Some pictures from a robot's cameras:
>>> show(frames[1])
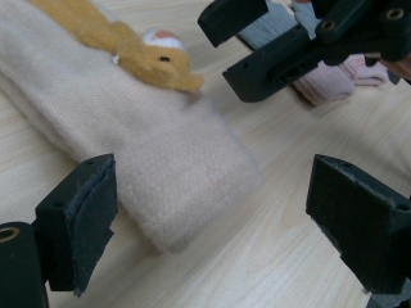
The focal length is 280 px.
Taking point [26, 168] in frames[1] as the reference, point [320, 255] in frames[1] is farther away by 4.8 cm.
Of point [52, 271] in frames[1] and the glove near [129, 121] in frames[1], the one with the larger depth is the glove near [129, 121] in frames[1].
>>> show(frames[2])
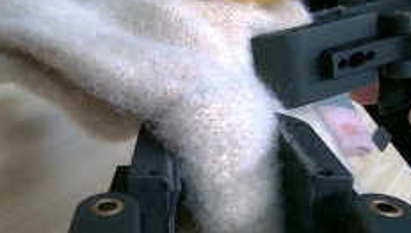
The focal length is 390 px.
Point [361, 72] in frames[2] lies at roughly 12.5 cm from the camera.
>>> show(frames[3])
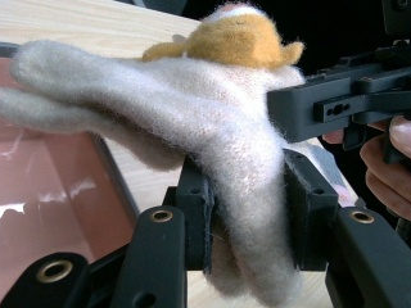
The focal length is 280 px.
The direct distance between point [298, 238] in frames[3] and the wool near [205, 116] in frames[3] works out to 4.6 cm.
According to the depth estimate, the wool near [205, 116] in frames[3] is 9.0 cm from the camera.
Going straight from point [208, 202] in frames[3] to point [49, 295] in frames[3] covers 4.2 cm.
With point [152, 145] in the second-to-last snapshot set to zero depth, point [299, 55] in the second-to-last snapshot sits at 2.9 cm.
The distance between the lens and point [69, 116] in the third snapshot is 11.0 cm.
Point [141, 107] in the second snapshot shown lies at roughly 8.9 cm from the camera.
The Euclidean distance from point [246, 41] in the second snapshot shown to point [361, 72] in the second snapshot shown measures 4.5 cm.
